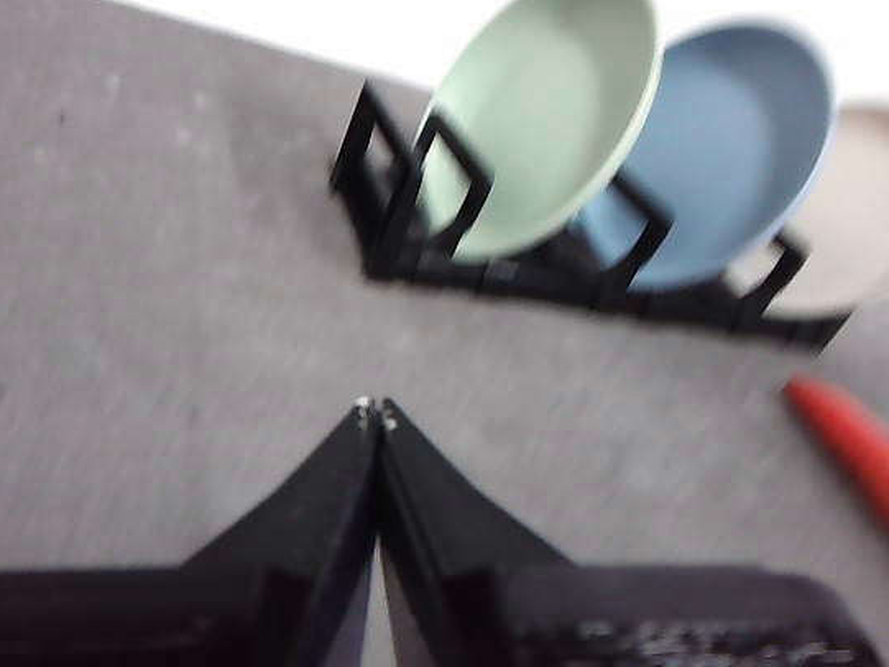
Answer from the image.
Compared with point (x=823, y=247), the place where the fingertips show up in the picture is lower.
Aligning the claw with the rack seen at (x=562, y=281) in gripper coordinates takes 5.0 in right and 4.3 in down.
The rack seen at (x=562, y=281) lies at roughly 19.7 in from the camera.
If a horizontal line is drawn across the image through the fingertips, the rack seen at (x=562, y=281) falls above it.
